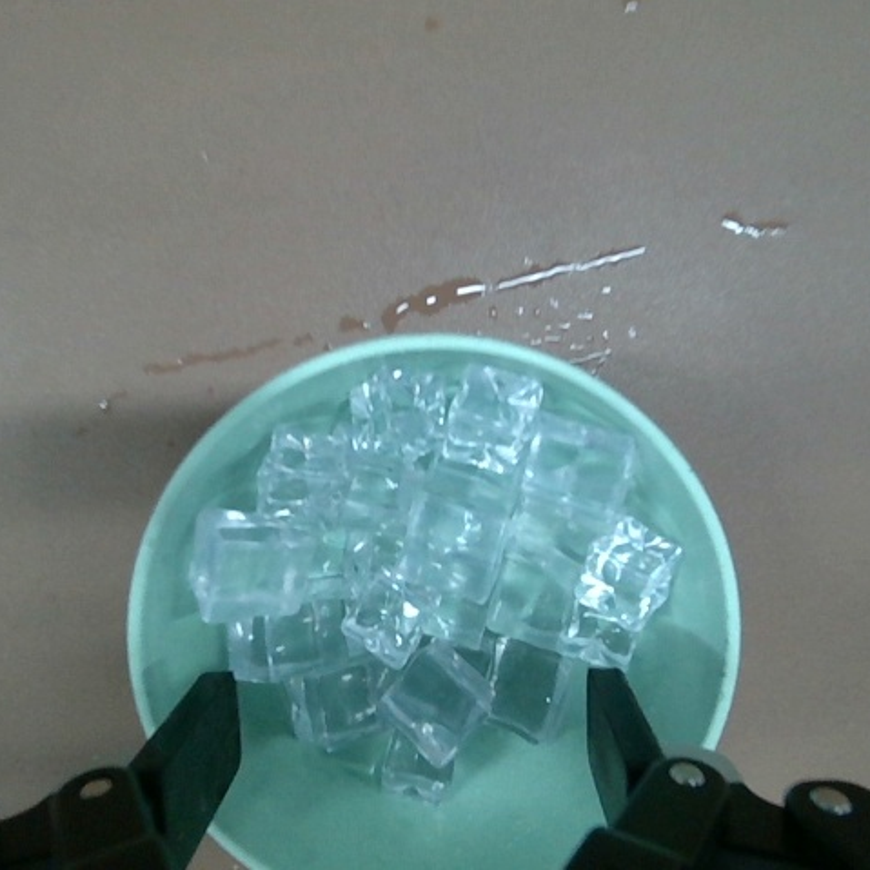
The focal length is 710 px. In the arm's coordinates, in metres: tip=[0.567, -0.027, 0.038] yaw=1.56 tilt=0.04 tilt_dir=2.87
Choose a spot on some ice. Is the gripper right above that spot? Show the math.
Ice: pixel (427, 580)
Where the gripper would land: (414, 665)
Error right in the picture ≈ 0.004 m
Error up in the picture ≈ 0.022 m
Picture right, in the arm's axes = (cos(yaw), sin(yaw)) = (cos(1.56), sin(1.56)) = (0.011, 1.000)
Picture up, in the arm's axes = (-sin(yaw), cos(yaw)) = (-1.000, 0.011)
Move = error right × picture right + error up × picture up = 0.004 × (0.011, 1.000) + 0.022 × (-1.000, 0.011) = (-0.022, 0.004) m
Target = tip + move = (0.567, -0.027) + (-0.022, 0.004) = (0.545, -0.023) m
Distance to move = √((-0.022)² + 0.004²) = 0.022 m
Lined up (within 0.02 m)? 0.022 ≥ 0.02, so no
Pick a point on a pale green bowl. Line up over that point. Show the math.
Pale green bowl: pixel (166, 545)
Where the gripper would land: (414, 665)
Error right in the picture ≈ -0.052 m
Error up in the picture ≈ 0.037 m
Picture right, in the arm's axes = (cos(yaw), sin(yaw)) = (cos(1.56), sin(1.56)) = (0.011, 1.000)
Picture up, in the arm's axes = (-sin(yaw), cos(yaw)) = (-1.000, 0.011)
Move = error right × picture right + error up × picture up = -0.052 × (0.011, 1.000) + 0.037 × (-1.000, 0.011) = (-0.038, -0.052) m
Target = tip + move = (0.567, -0.027) + (-0.038, -0.052) = (0.529, -0.079) m
Distance to move = √((-0.038)² + (-0.052)²) = 0.064 m
Lined up already (within 0.02 m)? 0.064 ≥ 0.02, so no
